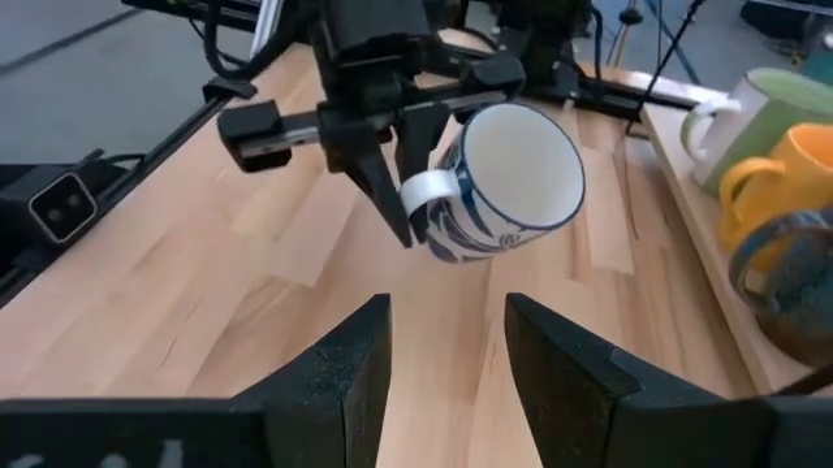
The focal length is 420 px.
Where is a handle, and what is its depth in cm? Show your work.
Pixel: (435, 183)
Opposite edges: (402, 200), (456, 177)
Span in pixels = √((456 − 402)² + (200 − 177)²) = 59 px
True span ≈ 3.3 cm
Distance from the camera = focal length × true span ÷ span in pixels = 420 × 3.3 ÷ 59 = 23.5 cm
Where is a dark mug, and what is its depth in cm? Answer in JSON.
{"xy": [790, 303], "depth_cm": 27.8}
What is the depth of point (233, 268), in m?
0.340
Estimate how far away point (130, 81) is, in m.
1.931
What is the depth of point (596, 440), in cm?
6.3
